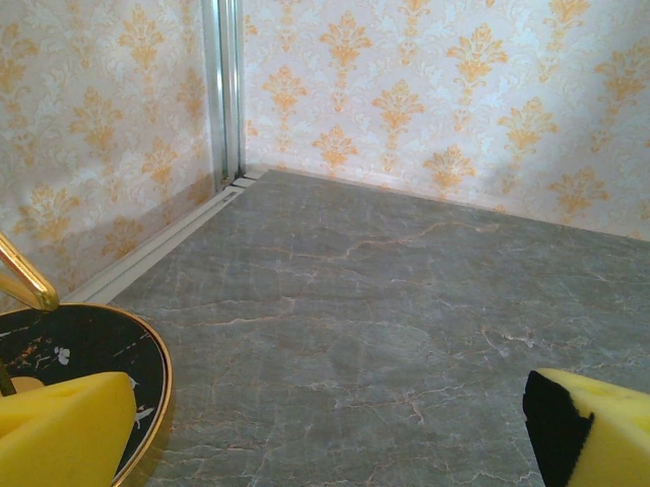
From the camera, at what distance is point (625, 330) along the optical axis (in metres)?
0.30

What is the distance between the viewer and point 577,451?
0.241 ft

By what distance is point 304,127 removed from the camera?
0.51 meters

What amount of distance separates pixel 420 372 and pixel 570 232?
0.29 m

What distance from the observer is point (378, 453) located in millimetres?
207

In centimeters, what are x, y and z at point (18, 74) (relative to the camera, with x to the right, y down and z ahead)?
(-21.6, -12.2, 28.4)

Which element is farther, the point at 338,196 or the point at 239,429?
the point at 338,196

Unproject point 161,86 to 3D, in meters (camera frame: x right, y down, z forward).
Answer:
(-0.168, -0.168, 0.422)

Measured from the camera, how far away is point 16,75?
28.3 centimetres

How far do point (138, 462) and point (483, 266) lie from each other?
30.7 cm

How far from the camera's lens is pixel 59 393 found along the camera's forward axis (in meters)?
0.08

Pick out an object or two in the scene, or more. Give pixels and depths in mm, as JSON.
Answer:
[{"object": "round black gold-rimmed plate", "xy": [92, 350], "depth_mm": 226}]

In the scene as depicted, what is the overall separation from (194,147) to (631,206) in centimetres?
50.8

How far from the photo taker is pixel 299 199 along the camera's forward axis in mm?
457

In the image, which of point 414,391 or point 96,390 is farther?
point 414,391

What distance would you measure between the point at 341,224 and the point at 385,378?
197mm

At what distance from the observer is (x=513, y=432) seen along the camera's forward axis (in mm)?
222

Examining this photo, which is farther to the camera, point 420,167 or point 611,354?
point 420,167
